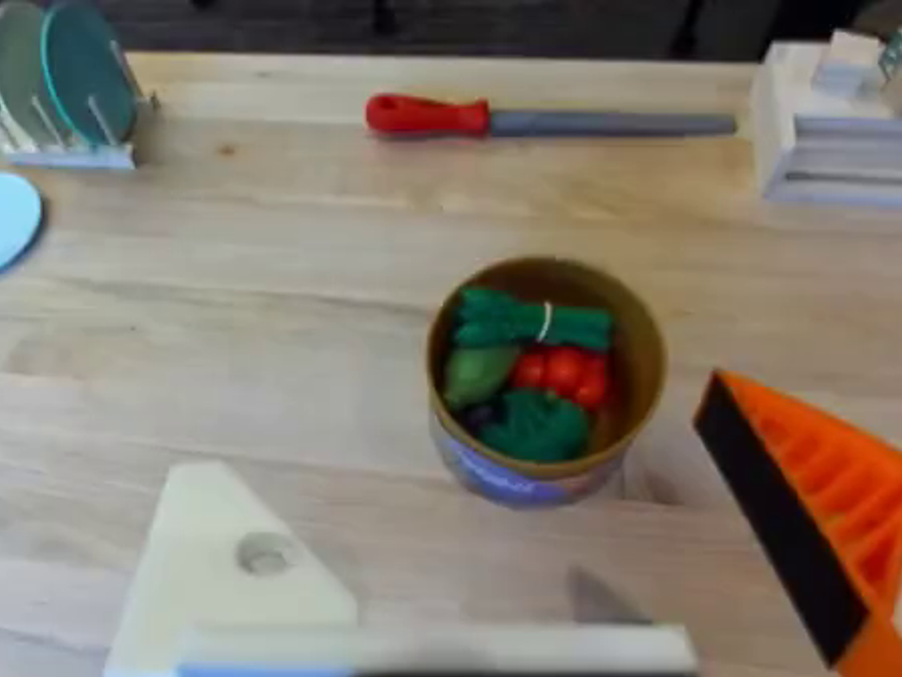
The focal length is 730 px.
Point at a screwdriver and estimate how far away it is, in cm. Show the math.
Location: (405, 117)
Endpoints: (367, 114), (689, 114)
Size in the image = 689 − 367 = 322 px
Real size ≈ 27.1 cm
Distance from the camera = focal length × real size / size in the image = 730 × 27.1 / 322 = 61.4 cm
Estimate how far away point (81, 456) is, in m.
0.539
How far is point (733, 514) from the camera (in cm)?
46.9
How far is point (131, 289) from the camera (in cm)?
60.4
